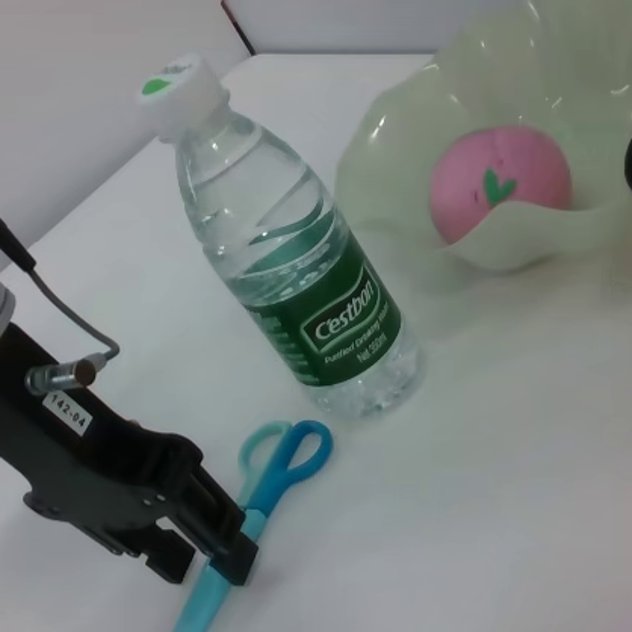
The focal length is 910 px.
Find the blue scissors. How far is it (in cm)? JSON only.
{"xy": [257, 487], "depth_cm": 42.4}
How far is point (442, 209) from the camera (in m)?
0.451
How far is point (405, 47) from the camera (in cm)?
71.8
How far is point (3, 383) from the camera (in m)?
0.300
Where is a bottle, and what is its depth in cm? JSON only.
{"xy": [301, 288], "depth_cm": 37.1}
